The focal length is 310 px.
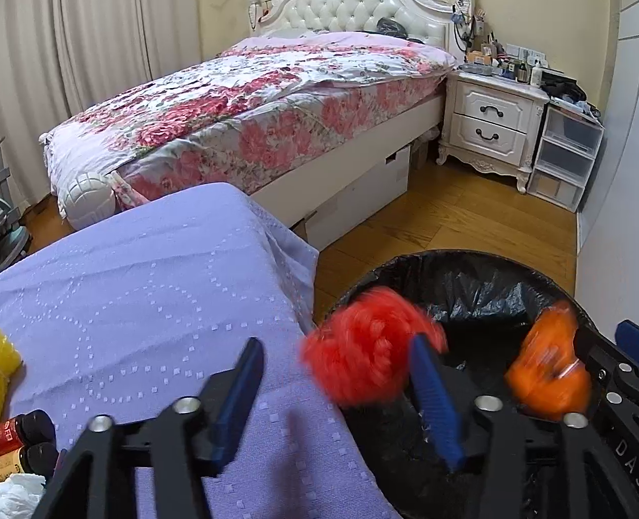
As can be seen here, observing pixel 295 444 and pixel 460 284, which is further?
pixel 460 284

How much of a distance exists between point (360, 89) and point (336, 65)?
115mm

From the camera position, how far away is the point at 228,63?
1.466 meters

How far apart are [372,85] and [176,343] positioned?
983mm

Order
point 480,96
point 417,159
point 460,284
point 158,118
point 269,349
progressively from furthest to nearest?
point 417,159
point 480,96
point 158,118
point 460,284
point 269,349

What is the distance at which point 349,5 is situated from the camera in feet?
5.303

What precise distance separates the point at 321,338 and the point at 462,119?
1.631 metres

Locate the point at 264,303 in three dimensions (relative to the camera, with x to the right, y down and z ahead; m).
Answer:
(-0.032, 0.026, 0.179)

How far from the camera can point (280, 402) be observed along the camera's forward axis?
0.134m

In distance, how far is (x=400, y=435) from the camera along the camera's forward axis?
0.273 m

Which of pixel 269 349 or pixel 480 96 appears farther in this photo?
pixel 480 96

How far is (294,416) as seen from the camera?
128mm

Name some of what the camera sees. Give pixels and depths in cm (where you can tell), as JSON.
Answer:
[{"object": "purple cloth", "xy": [139, 290], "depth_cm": 19.5}, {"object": "red foam net", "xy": [373, 352]}]

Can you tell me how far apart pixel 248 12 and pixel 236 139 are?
103.38 inches

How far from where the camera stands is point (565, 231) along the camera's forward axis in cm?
115.3

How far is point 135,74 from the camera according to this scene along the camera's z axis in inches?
80.59

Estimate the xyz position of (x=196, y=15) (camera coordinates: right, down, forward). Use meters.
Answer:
(-1.229, -2.368, 2.173)

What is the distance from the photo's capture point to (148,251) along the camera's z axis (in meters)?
0.228
